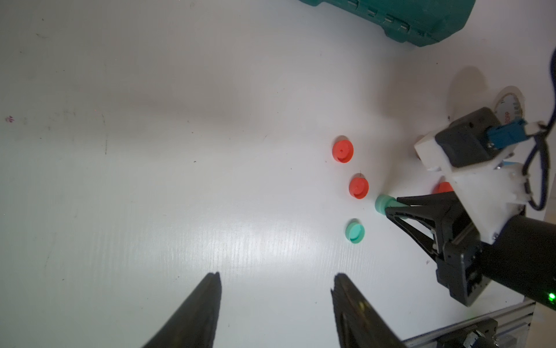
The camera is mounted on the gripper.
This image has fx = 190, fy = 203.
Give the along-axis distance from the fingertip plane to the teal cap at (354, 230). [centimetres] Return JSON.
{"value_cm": 14.1}
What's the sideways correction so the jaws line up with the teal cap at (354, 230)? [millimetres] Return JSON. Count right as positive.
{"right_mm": 105}
